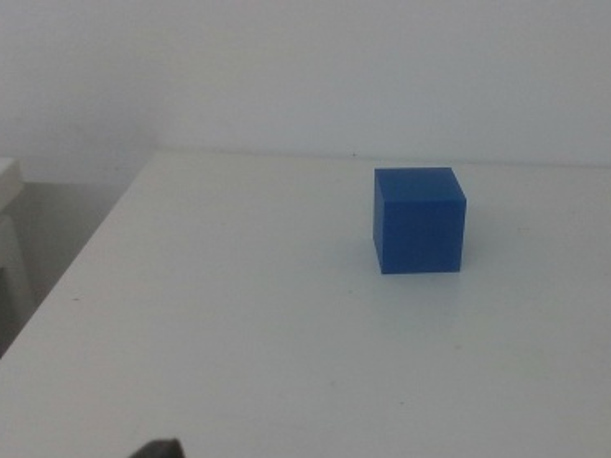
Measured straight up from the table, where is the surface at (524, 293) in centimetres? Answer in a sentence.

Its height is 0.0 centimetres.

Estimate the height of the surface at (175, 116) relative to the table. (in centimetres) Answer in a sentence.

It's 3.4 centimetres up.

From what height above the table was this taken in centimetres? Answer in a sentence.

It's 24.3 centimetres up.

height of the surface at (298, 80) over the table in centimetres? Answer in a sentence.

Its height is 6.8 centimetres.

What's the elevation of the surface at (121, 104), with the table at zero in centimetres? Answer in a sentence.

Its height is 4.3 centimetres.

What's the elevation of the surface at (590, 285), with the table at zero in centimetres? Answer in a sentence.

It's 0.0 centimetres up.

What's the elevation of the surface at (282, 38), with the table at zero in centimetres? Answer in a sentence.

It's 10.0 centimetres up.

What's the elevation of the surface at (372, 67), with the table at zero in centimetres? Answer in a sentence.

It's 8.0 centimetres up.

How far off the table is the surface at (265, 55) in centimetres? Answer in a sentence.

Its height is 8.7 centimetres.

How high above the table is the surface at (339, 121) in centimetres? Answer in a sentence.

It's 3.5 centimetres up.

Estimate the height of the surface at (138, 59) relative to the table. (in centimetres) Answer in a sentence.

Its height is 8.0 centimetres.

